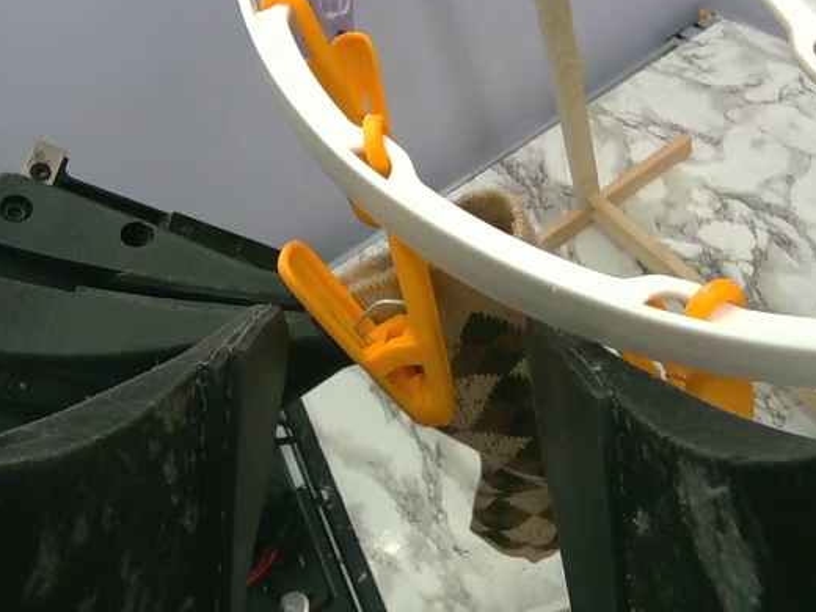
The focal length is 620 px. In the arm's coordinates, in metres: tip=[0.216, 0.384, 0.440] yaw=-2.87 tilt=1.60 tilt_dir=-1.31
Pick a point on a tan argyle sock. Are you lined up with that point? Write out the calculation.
Tan argyle sock: pixel (482, 330)
Spot straight below the gripper: (441, 382)
Offset right in the picture ≈ 0.016 m
Offset up in the picture ≈ 0.005 m
Picture right, in the arm's axes = (cos(yaw), sin(yaw)) = (cos(-2.87), sin(-2.87)) = (-0.963, -0.268)
Picture up, in the arm's axes = (-sin(yaw), cos(yaw)) = (0.268, -0.963)
Move = offset right · picture right + offset up · picture up = 0.016 · (-0.963, -0.268) + 0.005 · (0.268, -0.963) = (-0.014, -0.009) m
New position = tip + move = (0.216, 0.384) + (-0.014, -0.009) = (0.202, 0.375) m
Distance to move = √((-0.014)² + (-0.009)²) = 0.017 m
Lined up (within 0.02 m)? 0.017 < 0.02, so yes
